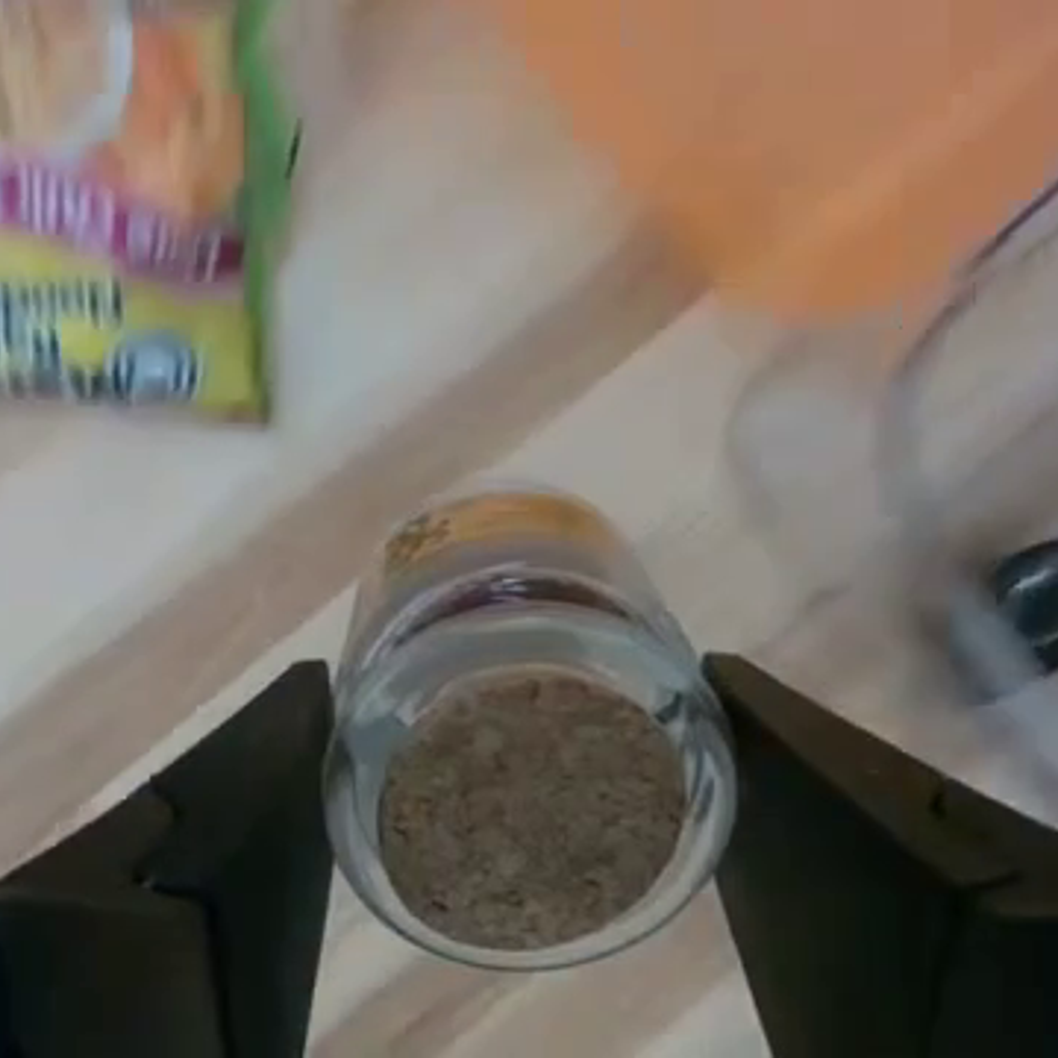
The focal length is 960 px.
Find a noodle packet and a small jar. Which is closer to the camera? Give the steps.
Noodle packet: pixel (16, 160), depth: about 22.8 cm
Small jar: pixel (506, 592), depth: about 9.0 cm
Depths: 9.0 < 22.8
Answer: small jar
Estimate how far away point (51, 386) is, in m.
0.244
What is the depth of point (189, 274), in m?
0.240
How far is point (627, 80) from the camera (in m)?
0.280
